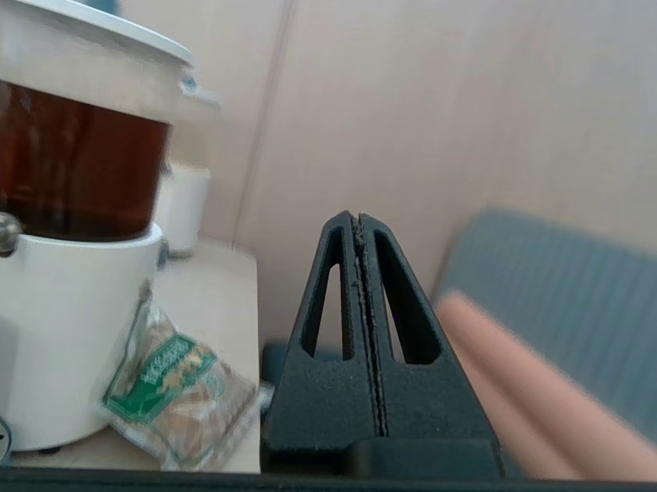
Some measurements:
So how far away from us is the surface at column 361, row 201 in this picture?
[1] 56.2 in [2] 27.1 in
[1] 56.2 in
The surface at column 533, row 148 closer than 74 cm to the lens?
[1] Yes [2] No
[2] No
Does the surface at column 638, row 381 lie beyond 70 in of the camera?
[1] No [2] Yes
[1] No
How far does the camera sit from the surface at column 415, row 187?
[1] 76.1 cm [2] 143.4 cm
[2] 143.4 cm
